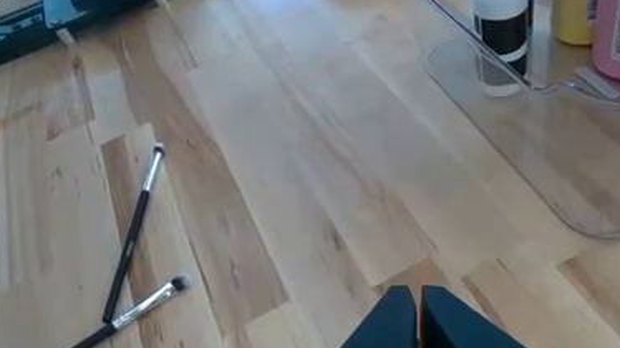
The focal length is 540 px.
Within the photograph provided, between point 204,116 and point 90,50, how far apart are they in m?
0.208

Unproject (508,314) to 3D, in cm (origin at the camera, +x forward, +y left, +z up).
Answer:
(26.1, -10.3, -7.2)

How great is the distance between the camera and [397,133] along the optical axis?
377mm

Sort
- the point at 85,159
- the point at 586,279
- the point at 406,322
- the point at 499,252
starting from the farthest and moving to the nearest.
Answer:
the point at 85,159 → the point at 499,252 → the point at 586,279 → the point at 406,322

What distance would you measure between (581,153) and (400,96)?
139mm

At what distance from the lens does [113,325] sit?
0.325 meters

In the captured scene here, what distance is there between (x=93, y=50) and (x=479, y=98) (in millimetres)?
405

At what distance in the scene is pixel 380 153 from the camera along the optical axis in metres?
0.367

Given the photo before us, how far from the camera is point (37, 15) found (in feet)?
2.058

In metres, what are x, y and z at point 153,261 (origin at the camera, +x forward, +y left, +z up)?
(0.357, 0.101, -0.057)

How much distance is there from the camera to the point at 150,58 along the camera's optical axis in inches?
21.36

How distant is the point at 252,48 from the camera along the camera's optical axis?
506 millimetres

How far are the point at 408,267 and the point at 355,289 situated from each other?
0.033 metres

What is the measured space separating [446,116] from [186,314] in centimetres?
21.8

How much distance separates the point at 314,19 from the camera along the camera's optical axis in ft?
1.681

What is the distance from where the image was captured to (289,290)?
311 mm

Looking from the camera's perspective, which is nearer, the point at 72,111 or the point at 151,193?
the point at 151,193

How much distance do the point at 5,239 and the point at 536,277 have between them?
37.2cm

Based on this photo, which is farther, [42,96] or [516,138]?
[42,96]

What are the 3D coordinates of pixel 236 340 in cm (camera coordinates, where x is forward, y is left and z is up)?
(29.7, 4.0, -9.3)

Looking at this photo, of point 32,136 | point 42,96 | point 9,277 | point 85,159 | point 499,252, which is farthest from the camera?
point 42,96

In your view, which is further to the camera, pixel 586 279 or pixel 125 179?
pixel 125 179

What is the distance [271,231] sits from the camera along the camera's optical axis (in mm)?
346
